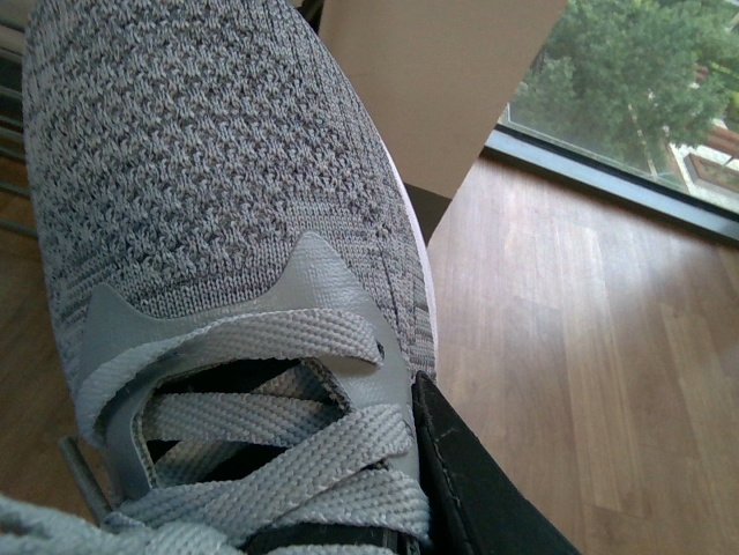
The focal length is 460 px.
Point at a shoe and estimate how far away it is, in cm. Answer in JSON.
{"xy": [239, 289], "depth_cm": 7.5}
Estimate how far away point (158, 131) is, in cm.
8.4
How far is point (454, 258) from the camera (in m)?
0.836
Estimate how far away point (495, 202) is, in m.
0.978
